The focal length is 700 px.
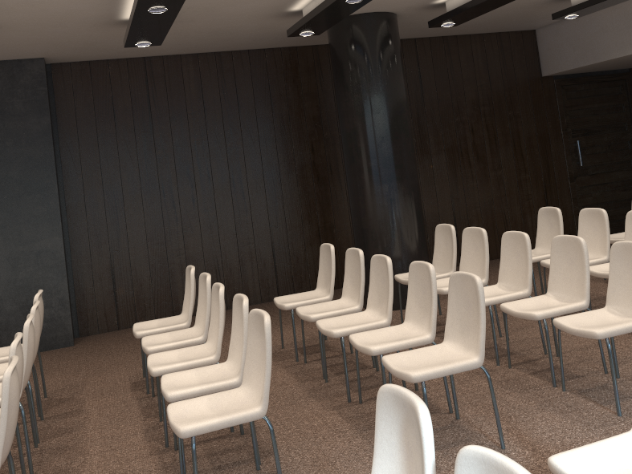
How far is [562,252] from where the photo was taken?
17.0 feet

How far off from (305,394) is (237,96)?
4.47 m

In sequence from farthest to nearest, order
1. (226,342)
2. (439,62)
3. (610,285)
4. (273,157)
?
(439,62)
(273,157)
(226,342)
(610,285)

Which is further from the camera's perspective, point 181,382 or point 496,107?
point 496,107

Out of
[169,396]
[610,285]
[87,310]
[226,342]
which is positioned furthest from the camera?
[87,310]

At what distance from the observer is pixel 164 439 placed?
188 inches

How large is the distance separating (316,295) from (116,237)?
118 inches

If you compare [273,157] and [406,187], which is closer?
[406,187]

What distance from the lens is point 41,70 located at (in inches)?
296

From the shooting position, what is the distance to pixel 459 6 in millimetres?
6693

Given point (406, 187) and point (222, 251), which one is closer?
point (406, 187)

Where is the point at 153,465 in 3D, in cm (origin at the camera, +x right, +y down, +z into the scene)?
(-95, 132, 437)

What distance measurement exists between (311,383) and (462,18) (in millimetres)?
3971

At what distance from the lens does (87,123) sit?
8.08 m

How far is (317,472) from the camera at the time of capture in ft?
13.1

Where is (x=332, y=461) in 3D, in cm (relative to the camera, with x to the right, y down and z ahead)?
(9, 121, 411)

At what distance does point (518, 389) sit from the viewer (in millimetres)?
4837

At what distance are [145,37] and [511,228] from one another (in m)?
6.01

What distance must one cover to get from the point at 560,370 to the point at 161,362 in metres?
2.72

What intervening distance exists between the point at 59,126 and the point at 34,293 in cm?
188

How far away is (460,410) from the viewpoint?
15.1 feet

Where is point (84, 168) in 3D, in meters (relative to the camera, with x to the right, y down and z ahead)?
(-2.68, -0.79, 8.11)

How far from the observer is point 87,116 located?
807 cm
